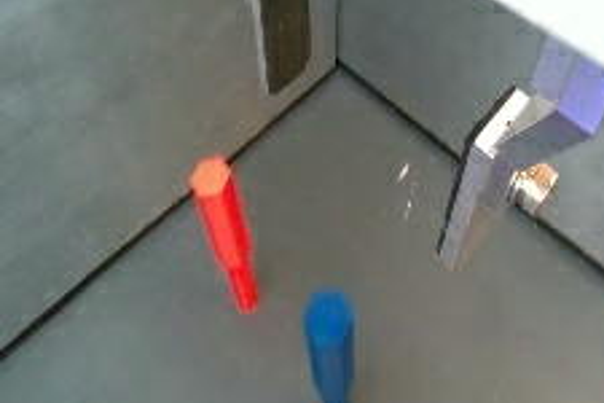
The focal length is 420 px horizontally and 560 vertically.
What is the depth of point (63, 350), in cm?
29.8
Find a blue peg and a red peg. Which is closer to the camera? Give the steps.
Blue peg: pixel (328, 358), depth ≈ 19.5 cm
Red peg: pixel (226, 235), depth ≈ 25.0 cm
Compare the depths: 19.5 < 25.0
Closer to the camera: blue peg
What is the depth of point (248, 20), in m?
0.379
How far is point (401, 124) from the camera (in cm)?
39.6
